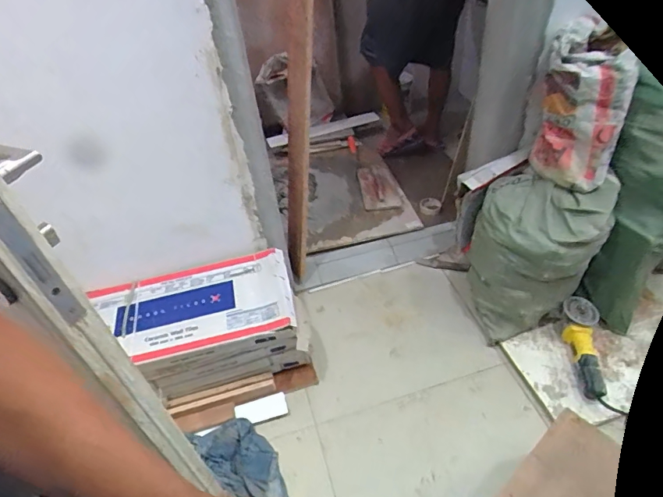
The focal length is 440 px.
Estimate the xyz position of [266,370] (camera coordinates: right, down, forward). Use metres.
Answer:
(-0.199, 0.373, 1.350)

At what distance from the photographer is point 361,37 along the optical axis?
6.418ft

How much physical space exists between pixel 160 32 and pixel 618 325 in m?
1.494

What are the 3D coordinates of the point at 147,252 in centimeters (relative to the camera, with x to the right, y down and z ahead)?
(-58.1, 1.3, 139.7)

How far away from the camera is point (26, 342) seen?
31.9 centimetres

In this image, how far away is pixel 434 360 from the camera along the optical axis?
1369 mm

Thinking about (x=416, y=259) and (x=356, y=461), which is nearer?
(x=356, y=461)

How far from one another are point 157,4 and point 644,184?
1317 millimetres

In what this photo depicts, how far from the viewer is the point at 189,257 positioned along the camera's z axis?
1412 mm

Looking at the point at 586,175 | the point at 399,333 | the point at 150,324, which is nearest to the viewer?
the point at 586,175

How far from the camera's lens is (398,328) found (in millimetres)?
1459

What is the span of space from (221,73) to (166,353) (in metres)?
0.733

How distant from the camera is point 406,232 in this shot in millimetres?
1735

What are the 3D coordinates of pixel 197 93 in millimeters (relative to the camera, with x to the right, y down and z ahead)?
(-327, -379, 1086)

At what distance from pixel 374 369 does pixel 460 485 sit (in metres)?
0.388

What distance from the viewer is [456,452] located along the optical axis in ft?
3.908

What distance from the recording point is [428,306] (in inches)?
60.55

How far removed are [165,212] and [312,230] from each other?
619mm

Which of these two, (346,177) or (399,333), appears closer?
(399,333)

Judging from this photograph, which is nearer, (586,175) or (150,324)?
(586,175)

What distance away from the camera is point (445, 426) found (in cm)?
123.9

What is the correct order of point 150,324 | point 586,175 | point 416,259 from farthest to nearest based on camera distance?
point 416,259, point 150,324, point 586,175

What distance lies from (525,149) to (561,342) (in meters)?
0.588
